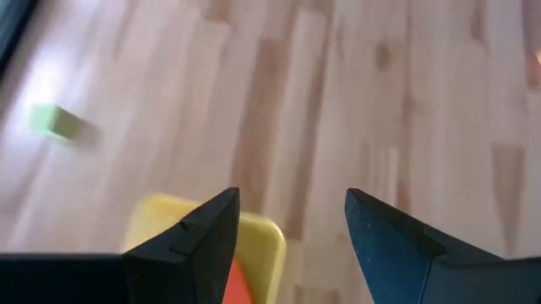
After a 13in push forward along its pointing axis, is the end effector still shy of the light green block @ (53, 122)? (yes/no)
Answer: No.
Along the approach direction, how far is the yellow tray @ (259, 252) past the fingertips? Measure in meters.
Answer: The gripper's remaining advance to be level with the yellow tray @ (259, 252) is 0.13m.
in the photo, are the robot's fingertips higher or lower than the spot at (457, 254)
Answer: In the photo, the robot's fingertips appear higher than the spot at (457, 254).
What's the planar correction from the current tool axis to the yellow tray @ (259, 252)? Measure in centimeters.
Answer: In gripper coordinates, pointing the fingers straight at the yellow tray @ (259, 252) calls for a shift of 2cm left and 13cm down.
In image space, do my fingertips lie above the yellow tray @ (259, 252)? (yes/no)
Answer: Yes.
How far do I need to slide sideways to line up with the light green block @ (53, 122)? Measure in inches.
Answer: The left/right gap between the gripper fingers and the light green block @ (53, 122) measures 10in left.
